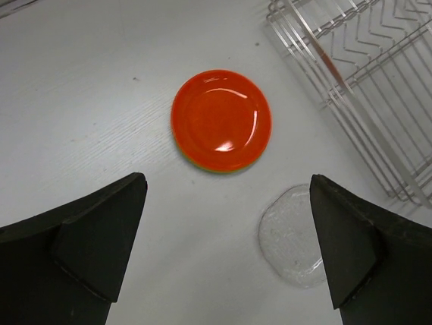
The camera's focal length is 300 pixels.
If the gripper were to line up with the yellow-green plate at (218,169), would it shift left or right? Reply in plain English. Should be left.
